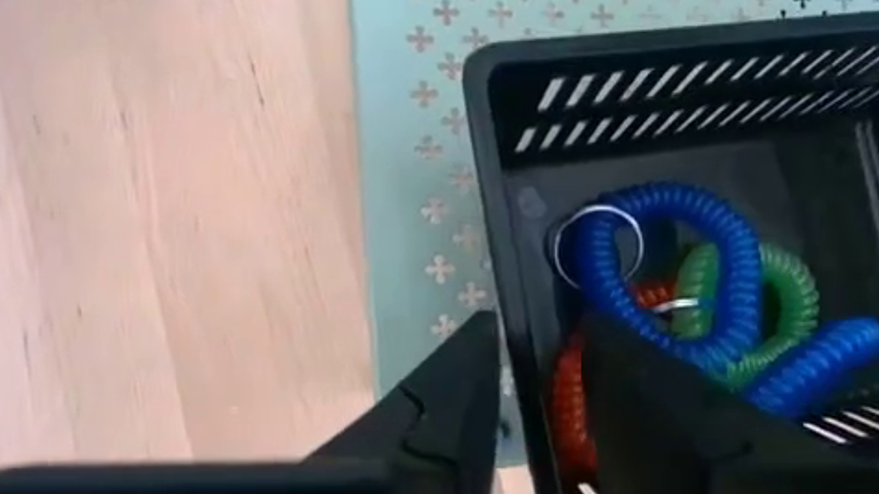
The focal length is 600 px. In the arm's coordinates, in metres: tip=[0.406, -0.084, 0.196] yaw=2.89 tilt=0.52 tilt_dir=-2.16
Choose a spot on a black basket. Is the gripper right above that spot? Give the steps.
Black basket: at (876, 128)
Spot straight below the gripper: (544, 339)
Gap right in the image ≈ 0.124 m
Gap up in the image ≈ 0.064 m
Image right, in the arm's axes = (cos(yaw), sin(yaw)) = (cos(2.89), sin(2.89)) = (-0.969, 0.249)
Image up, in the arm's axes = (-sin(yaw), cos(yaw)) = (-0.249, -0.969)
Move = gap right · image right + gap up · image up = 0.124 · (-0.969, 0.249) + 0.064 · (-0.249, -0.969) = (-0.136, -0.031) m
New position = tip + move = (0.406, -0.084) + (-0.136, -0.031) = (0.270, -0.115) m
Distance to move = √((-0.136)² + (-0.031)²) = 0.139 m
Lined up (within 0.02 m)? 0.139 ≥ 0.02, so no
